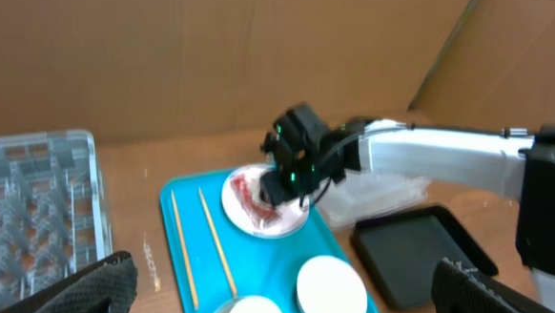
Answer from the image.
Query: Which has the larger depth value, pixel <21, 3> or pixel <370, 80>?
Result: pixel <370, 80>
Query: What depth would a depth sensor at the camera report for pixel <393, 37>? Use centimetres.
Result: 83.5cm
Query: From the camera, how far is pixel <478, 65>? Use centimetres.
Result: 91.3cm
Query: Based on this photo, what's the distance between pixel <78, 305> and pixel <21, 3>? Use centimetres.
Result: 59.8cm
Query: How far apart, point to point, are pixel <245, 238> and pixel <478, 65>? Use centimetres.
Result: 85.5cm
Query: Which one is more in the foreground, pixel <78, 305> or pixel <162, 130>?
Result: pixel <78, 305>
